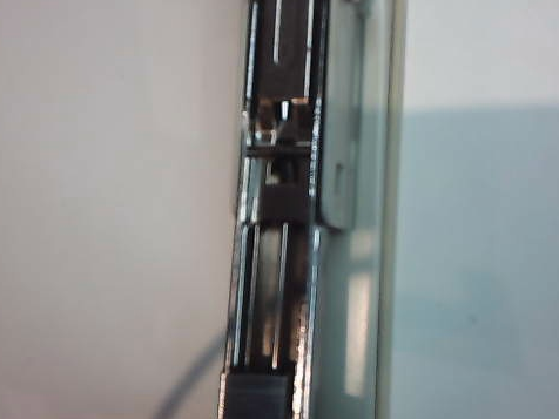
Tell me the distance from the viewpoint to the spot at x=345, y=54. I need it in centimetres.
Answer:
around 10.8 centimeters
Tell me the distance from the viewpoint to the spot at x=69, y=247. I need it in centimetres.
Answer:
around 14.9 centimeters
Tell me the distance from the viewpoint to the spot at x=154, y=331. I need it in centimetres.
Answer:
around 13.9 centimeters
Tell me the distance from the viewpoint to the spot at x=463, y=414. I need it in centimetres.
Answer:
around 11.4 centimeters
Tell me the distance from the viewpoint to the spot at x=213, y=261. I need it in centimetres.
Answer:
around 13.6 centimeters
Tell me the distance from the viewpoint to the spot at x=201, y=201. I need it in centimetres.
Answer:
around 13.8 centimeters
Depth to the spot at x=143, y=257, please. I need it in centimetres.
Answer:
around 14.2 centimeters
How far is the spot at x=463, y=414 located from the spot at x=154, y=331 (centimetres)?
Answer:
around 7.8 centimeters
